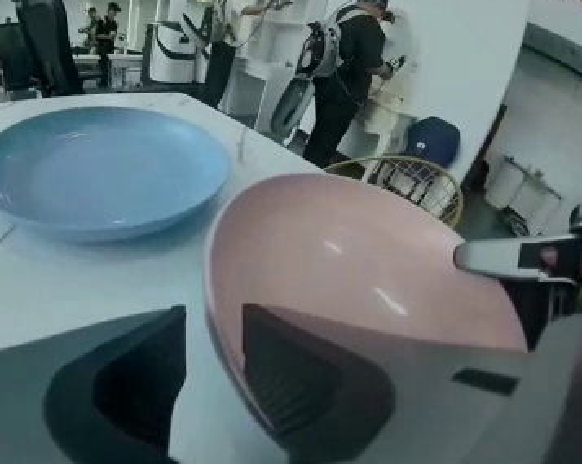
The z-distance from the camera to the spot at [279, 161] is 35.6cm.
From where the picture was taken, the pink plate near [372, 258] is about 18.9cm away.
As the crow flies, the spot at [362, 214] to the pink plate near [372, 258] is 3.3cm.
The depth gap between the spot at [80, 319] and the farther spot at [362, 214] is 9.1cm.
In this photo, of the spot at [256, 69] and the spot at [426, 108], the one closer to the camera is the spot at [426, 108].
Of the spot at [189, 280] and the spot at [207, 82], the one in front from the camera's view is the spot at [189, 280].
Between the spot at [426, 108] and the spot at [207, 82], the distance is 211.8cm.
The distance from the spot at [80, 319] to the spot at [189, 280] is 7.3cm.
